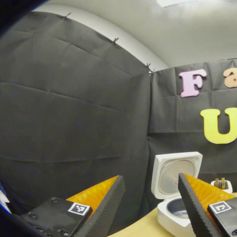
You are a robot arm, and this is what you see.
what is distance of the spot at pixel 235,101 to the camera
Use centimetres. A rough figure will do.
about 67 cm
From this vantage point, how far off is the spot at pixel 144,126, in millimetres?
about 1263 mm
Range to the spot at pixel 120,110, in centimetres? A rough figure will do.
about 109 cm
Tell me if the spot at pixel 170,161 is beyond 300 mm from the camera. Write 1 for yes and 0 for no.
1
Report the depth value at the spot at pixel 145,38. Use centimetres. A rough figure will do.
about 235 cm
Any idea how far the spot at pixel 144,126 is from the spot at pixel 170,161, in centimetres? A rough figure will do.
about 82 cm
